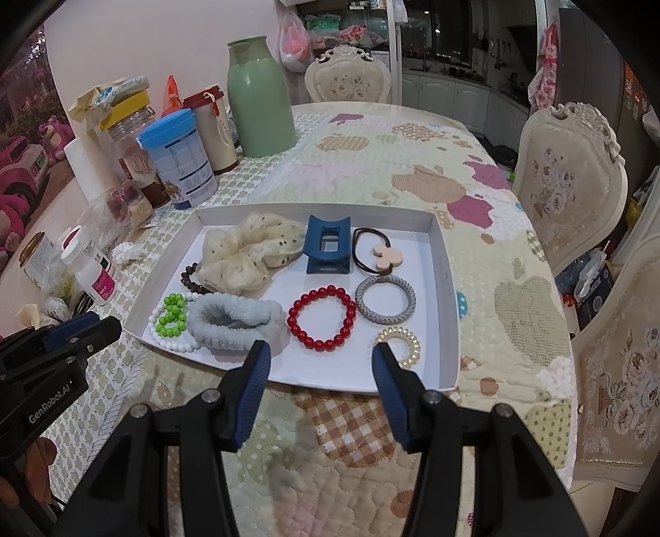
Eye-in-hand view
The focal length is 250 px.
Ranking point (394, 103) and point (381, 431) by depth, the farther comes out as point (394, 103).
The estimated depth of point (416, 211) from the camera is 27.9cm.
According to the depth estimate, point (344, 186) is 38.1cm from the camera.
